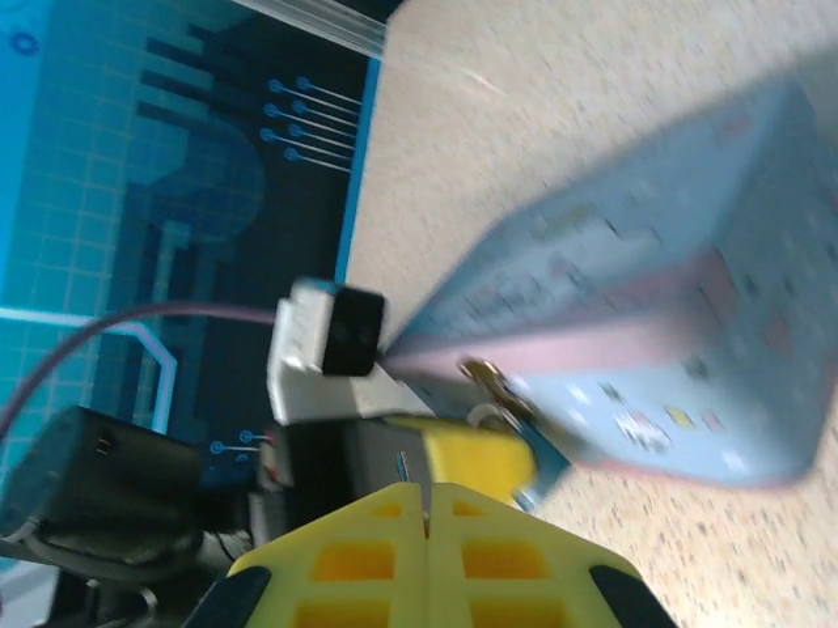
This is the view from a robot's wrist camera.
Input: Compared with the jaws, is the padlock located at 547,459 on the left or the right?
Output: Right
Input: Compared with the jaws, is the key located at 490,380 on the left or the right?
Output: Right
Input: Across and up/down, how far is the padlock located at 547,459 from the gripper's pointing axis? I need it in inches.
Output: Right: 1.8 inches and down: 2.3 inches
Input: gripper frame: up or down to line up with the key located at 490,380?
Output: Down
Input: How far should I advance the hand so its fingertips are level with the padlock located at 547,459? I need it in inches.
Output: 3.1 inches
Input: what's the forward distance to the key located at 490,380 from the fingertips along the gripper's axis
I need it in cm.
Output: 10.0 centimeters
